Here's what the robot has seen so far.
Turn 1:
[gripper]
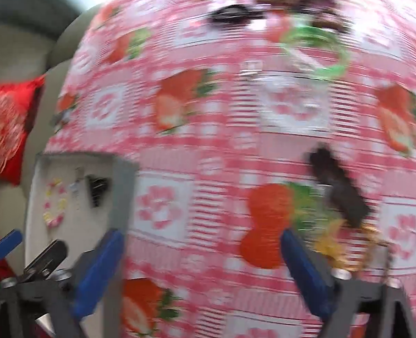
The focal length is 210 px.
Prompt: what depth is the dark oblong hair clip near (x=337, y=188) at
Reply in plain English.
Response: Roughly 160 mm.

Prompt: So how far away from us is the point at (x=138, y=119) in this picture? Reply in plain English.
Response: Depth: 250 mm.

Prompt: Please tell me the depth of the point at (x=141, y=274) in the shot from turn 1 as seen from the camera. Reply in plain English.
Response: About 205 mm.

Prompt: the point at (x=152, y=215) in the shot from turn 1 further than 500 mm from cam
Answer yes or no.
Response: no

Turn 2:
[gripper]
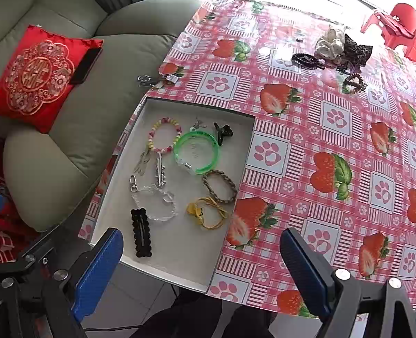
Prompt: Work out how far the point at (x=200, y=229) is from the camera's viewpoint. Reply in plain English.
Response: I'd estimate 327 mm.

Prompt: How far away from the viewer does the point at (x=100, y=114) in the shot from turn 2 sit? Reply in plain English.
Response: It's about 552 mm away.

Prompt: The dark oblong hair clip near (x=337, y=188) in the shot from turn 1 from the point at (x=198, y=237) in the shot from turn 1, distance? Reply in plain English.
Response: Around 137 mm, point to point.

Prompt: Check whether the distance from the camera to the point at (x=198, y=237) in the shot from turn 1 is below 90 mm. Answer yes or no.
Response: no

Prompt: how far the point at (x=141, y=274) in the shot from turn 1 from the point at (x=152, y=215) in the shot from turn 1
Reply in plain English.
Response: Close to 69 mm.

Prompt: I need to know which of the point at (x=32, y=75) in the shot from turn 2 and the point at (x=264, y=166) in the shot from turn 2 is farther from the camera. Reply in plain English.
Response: The point at (x=32, y=75) in the shot from turn 2 is the more distant one.

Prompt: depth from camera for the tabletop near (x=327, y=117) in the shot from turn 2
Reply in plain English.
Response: Roughly 369 mm.

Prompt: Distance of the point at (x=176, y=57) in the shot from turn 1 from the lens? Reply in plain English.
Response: Its depth is about 256 mm.

